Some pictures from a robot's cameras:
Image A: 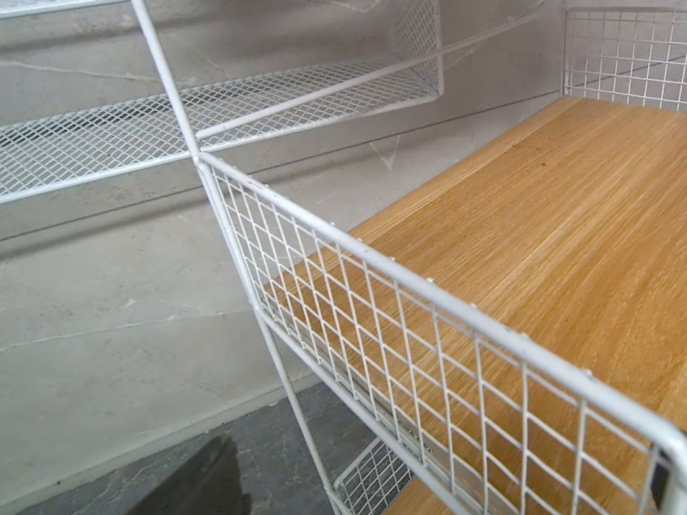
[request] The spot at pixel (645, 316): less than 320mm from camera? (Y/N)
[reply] Y
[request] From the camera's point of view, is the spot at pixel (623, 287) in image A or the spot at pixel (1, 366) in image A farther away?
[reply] Probably the spot at pixel (1, 366) in image A.
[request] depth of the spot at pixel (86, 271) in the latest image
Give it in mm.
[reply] 425mm.
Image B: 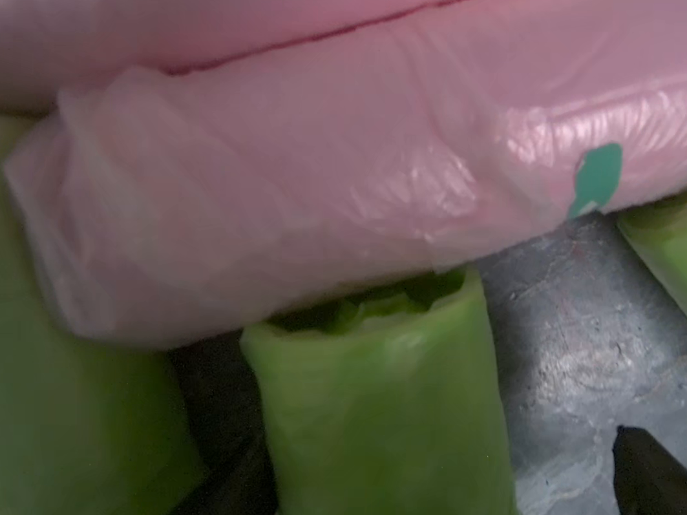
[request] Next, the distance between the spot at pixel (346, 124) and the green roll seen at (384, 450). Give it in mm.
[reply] About 53mm, straight-line.
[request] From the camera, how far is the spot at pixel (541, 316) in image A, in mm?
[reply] Somewhere near 163mm.
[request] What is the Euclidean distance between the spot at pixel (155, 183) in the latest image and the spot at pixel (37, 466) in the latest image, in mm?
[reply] I get 50mm.
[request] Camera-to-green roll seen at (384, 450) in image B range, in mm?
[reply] Estimated at 78mm.
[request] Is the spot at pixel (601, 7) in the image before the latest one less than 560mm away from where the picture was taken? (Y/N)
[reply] Y
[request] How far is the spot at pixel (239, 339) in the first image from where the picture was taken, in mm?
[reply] Its depth is about 491mm.
